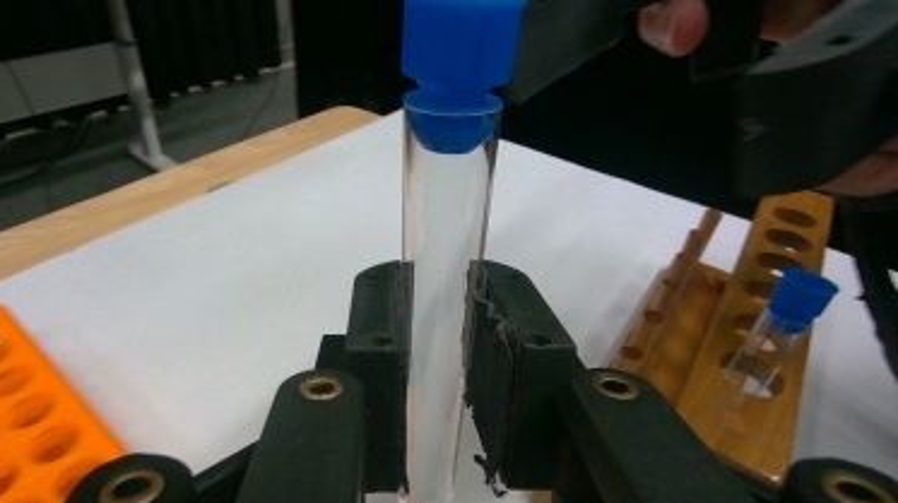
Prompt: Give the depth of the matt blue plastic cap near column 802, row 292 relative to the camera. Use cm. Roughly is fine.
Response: Maybe 17 cm.

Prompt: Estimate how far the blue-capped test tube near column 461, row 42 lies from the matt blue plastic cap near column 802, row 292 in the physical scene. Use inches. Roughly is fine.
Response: About 7 in, straight-line.

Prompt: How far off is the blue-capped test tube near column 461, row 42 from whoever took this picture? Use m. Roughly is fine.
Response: Close to 0.06 m.

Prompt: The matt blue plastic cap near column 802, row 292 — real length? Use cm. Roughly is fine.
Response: 2 cm, roughly.

